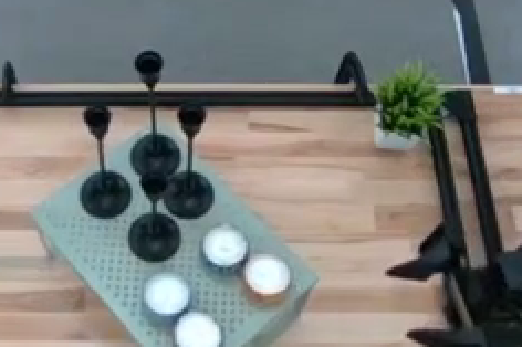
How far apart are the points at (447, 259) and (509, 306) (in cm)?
8.1
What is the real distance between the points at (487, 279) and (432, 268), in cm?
5.9
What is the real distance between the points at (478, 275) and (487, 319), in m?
0.05
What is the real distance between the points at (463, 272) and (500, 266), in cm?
5.5
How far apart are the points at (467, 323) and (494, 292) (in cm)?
4.5
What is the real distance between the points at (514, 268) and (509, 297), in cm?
3.1
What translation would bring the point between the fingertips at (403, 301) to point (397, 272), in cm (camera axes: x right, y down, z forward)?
0.1, -2.9, 2.5
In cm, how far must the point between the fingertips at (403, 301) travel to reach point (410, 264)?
4.8
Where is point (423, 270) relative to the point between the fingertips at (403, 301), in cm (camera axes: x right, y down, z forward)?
3.6, -3.0, 3.8
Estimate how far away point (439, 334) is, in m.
0.75
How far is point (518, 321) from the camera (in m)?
0.79
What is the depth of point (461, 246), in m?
0.81
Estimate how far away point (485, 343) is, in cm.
73.7
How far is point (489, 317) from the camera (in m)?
0.78
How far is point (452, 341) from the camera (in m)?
0.76
